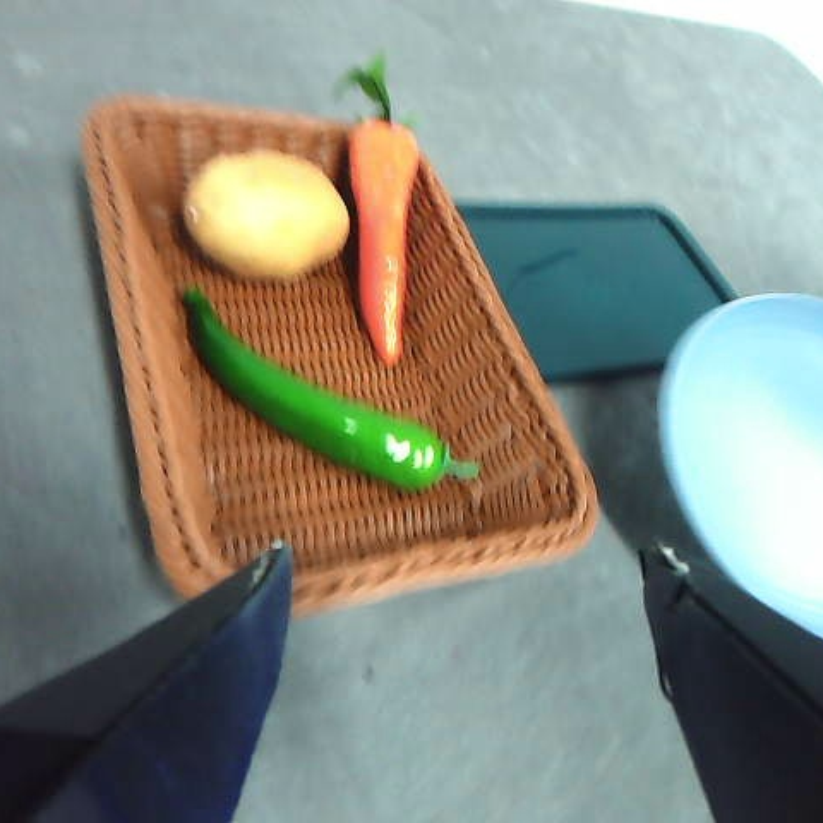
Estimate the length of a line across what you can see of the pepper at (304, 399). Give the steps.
Real size ≈ 14.1 cm
Endpoints: (190, 330), (437, 479)
Size in the image = sqrt((437 - 190)^2 + (479 - 330)^2) = 288 px
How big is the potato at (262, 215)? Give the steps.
Real size ≈ 8.5 cm
Endpoints: (184, 215), (347, 215)
Size in the image = 347 - 184 = 163 px
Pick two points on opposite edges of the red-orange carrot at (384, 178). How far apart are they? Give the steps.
Real size ≈ 18.1 cm
Endpoints: (380, 55), (391, 364)
Size in the image = sqrt((391 - 380)^2 + (364 - 55)^2) = 309 px
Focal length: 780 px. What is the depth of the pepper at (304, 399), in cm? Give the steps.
Depth = focal length * real size / size in the image = 780 * 14.1 / 288 = 38.2 cm
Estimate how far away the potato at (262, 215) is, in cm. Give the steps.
Depth = focal length * real size / size in the image = 780 * 8.5 / 163 = 40.7 cm
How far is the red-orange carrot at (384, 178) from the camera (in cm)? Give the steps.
Depth = focal length * real size / size in the image = 780 * 18.1 / 309 = 45.7 cm
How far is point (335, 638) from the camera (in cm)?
34.3
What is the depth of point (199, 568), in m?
0.275
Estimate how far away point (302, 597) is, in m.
0.285
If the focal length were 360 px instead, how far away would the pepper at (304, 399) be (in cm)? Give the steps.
Depth = focal length * real size / size in the image = 360 * 14.1 / 288 = 17.6 cm
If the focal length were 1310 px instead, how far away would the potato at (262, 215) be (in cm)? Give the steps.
Depth = focal length * real size / size in the image = 1310 * 8.5 / 163 = 68.3 cm
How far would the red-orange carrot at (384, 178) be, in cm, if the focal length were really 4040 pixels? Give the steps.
Depth = focal length * real size / size in the image = 4040 * 18.1 / 309 = 236.6 cm
